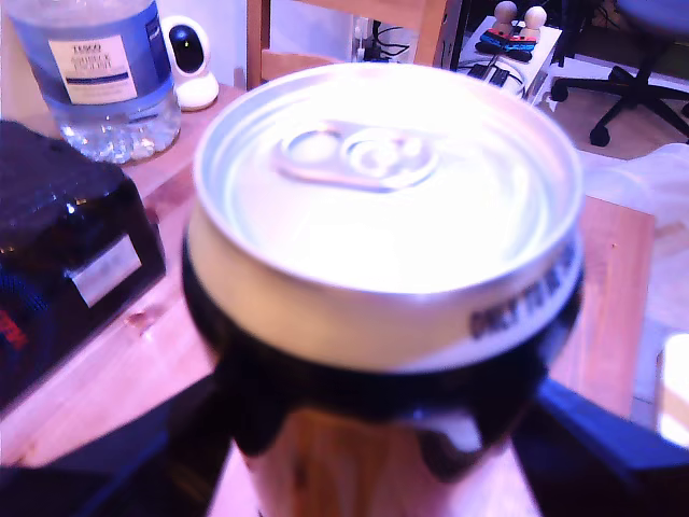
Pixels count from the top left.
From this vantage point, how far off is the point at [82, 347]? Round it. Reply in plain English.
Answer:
The estimated depth of the point at [82, 347] from the camera is 43 cm.
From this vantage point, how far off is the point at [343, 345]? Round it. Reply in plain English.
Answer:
The estimated depth of the point at [343, 345] from the camera is 7 cm.
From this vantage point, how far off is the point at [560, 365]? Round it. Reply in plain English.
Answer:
The estimated depth of the point at [560, 365] from the camera is 44 cm.
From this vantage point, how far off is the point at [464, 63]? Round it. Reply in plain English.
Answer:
The estimated depth of the point at [464, 63] from the camera is 164 cm.
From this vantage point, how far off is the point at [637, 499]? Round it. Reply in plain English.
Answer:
The estimated depth of the point at [637, 499] from the camera is 8 cm.
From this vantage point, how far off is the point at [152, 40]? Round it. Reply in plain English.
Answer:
The estimated depth of the point at [152, 40] from the camera is 55 cm.
